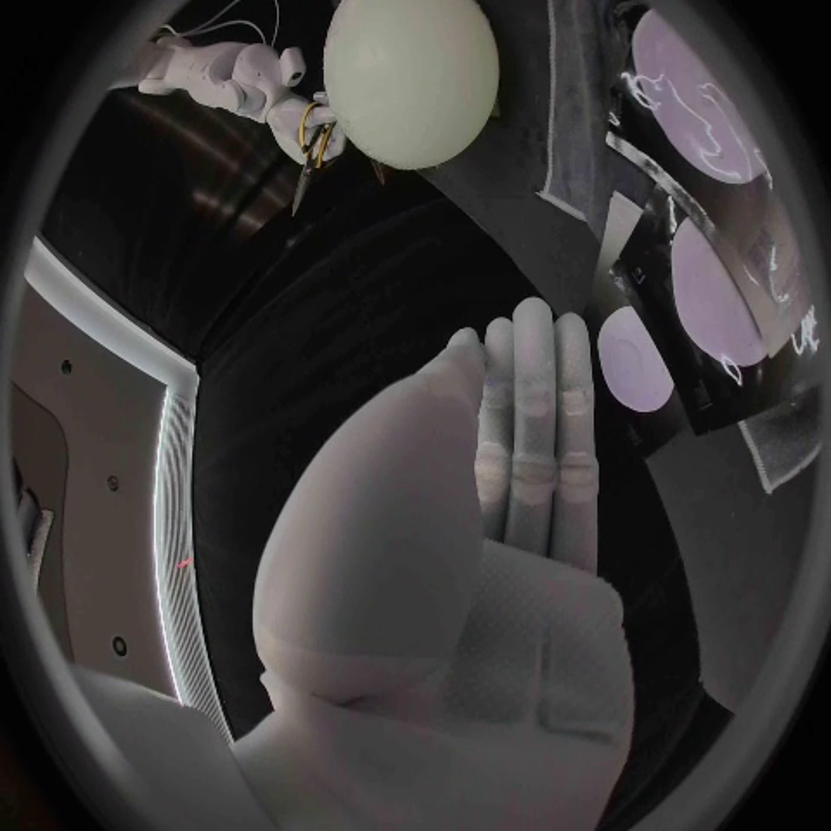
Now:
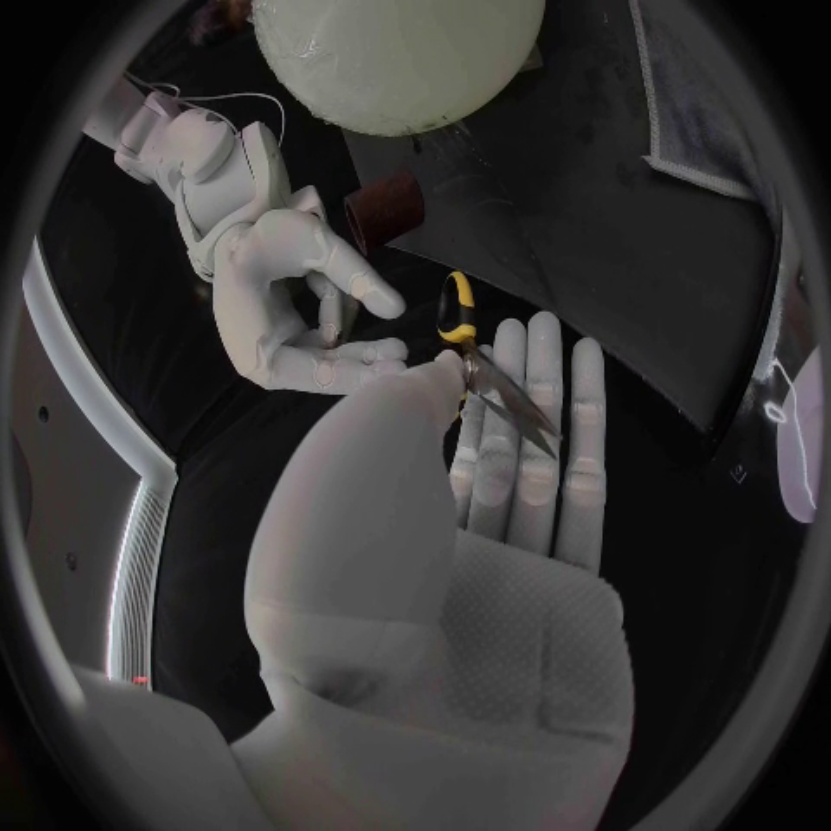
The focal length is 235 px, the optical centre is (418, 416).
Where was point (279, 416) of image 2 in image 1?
[298, 304]
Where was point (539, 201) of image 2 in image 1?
[497, 185]
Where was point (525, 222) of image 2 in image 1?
[490, 193]
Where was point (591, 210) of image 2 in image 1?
[521, 203]
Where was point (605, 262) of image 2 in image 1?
[527, 232]
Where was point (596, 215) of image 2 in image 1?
[523, 206]
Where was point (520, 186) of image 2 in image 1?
[487, 171]
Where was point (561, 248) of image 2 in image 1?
[508, 216]
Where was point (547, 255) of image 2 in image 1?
[501, 216]
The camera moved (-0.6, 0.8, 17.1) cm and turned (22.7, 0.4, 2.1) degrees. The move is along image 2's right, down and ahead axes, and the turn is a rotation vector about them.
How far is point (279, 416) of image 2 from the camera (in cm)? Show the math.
Same point in image 1: (298, 304)
Lens distortion: too large to triangulate
Depth by eye ≈ 83.0 cm
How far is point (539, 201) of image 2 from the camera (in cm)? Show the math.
Same point in image 1: (497, 185)
Lens distortion: too large to triangulate
Depth by eye ≈ 15.0 cm
